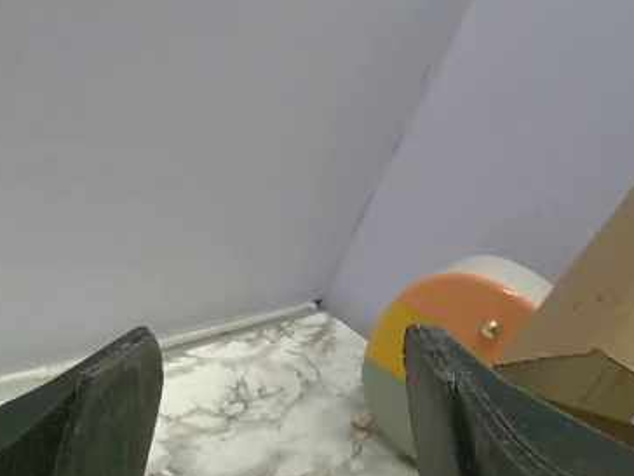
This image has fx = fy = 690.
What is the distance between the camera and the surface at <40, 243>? 62.7cm
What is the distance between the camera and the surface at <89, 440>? 9.9cm
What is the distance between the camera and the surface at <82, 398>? 9.9cm
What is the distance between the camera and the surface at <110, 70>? 58.6cm
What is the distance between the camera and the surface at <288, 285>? 106.5cm
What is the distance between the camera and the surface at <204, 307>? 90.3cm
